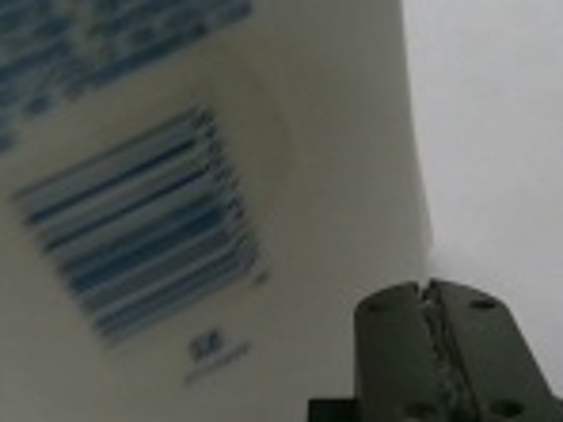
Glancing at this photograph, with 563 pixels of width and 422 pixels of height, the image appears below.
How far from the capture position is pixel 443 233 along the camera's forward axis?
17.1 cm

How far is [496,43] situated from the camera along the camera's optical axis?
0.676ft

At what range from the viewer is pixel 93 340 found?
11.3 cm

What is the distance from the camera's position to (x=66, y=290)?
4.20 inches

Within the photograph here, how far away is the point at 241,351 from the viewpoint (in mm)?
126

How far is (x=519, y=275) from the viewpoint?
16.1 centimetres

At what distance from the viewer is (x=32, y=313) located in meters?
0.11

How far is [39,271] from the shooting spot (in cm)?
10.4

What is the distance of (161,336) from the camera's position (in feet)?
0.39

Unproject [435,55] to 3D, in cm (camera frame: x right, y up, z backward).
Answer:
(3.8, 3.8, -20.7)
